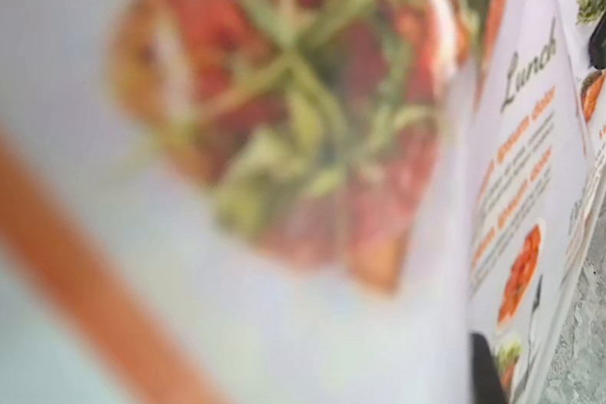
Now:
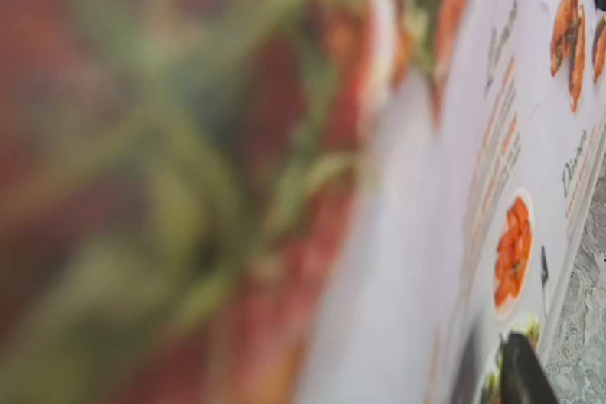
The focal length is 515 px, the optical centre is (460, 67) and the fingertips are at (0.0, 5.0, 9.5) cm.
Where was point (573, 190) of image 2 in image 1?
[576, 229]
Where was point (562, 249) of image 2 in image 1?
[558, 280]
